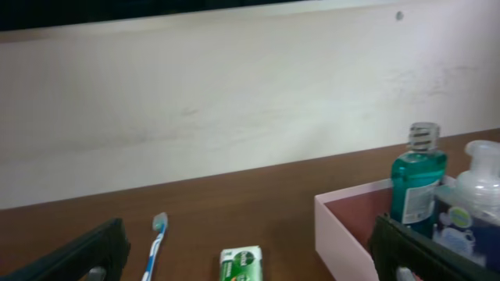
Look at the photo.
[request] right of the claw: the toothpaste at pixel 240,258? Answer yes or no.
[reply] no
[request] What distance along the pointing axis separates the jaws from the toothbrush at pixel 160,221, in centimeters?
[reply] The toothbrush at pixel 160,221 is 28.0 cm ahead.
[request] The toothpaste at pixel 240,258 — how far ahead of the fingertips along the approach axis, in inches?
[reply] Approx. 6.4 in.
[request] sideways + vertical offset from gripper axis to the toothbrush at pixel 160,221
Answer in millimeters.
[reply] Aligning the claw with the toothbrush at pixel 160,221 in the end effector's frame takes 165 mm to the left and 264 mm down.
